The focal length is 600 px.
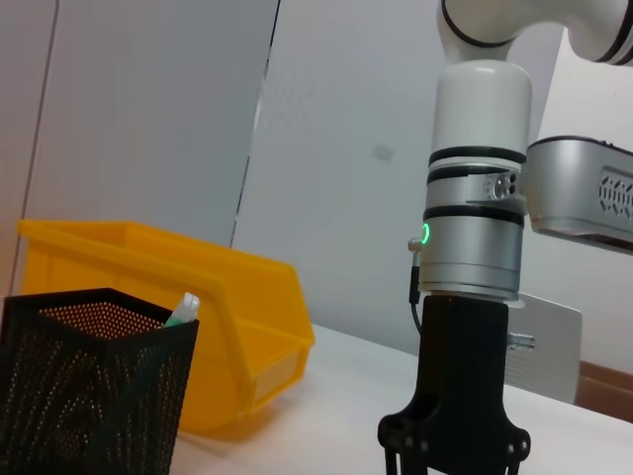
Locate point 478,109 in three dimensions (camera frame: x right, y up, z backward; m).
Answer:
(0.095, 0.074, -0.340)

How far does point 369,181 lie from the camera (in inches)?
34.87

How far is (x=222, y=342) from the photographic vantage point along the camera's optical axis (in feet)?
1.393

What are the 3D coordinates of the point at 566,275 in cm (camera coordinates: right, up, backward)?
(99.1, -13.7, -234.7)

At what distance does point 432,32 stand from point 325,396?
1.772ft

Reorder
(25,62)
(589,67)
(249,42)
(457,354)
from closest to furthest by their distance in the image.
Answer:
1. (457,354)
2. (25,62)
3. (249,42)
4. (589,67)

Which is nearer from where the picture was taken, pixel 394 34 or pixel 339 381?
pixel 339 381

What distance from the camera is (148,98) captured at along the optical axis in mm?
669

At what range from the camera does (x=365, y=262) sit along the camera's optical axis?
894 millimetres

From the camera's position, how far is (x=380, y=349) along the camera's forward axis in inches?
31.64

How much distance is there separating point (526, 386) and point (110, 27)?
1507 mm

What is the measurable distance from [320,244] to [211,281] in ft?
1.624

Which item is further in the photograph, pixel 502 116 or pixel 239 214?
pixel 239 214

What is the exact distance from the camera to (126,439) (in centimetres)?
30.9

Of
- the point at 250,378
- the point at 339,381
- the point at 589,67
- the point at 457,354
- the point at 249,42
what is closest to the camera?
the point at 457,354

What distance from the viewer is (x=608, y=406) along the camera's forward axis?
2374 millimetres

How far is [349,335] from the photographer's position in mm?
841

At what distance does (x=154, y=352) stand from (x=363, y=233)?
60.7 cm

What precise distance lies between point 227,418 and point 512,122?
0.897ft

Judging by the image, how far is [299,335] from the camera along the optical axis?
21.45 inches

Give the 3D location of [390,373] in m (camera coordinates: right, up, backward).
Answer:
(0.094, -0.157, -0.708)

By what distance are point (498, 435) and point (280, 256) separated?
0.623m

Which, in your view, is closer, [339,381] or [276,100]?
[339,381]
